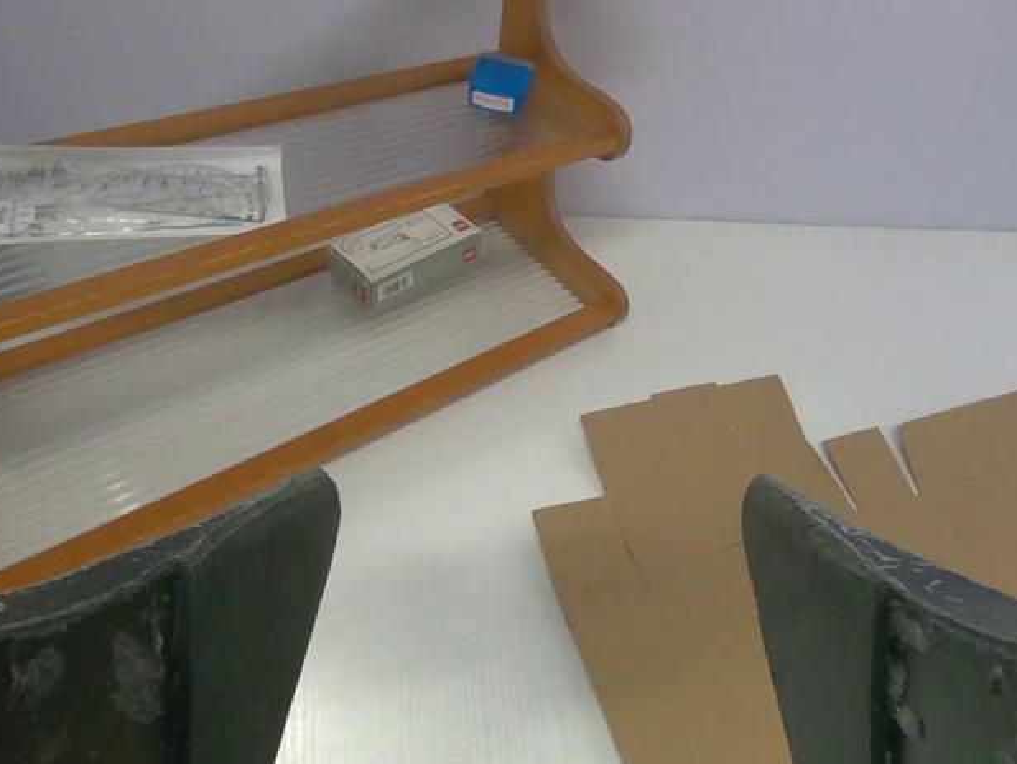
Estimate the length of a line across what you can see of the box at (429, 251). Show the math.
Actual size ~ 12.2 cm
Edges: (336, 283), (482, 234)
Size in pixels = sqrt((482 - 336)**2 + (283 - 234)**2) = 154 px
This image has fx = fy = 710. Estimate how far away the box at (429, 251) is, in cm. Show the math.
Distance from the camera = focal length * actual size / size in pixels = 710 * 12.2 / 154 = 56.2 cm
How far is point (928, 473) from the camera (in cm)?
55.2
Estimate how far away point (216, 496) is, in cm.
43.3
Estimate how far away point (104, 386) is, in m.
0.484
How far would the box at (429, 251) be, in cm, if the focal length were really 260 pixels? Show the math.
Distance from the camera = focal length * actual size / size in pixels = 260 * 12.2 / 154 = 20.6 cm
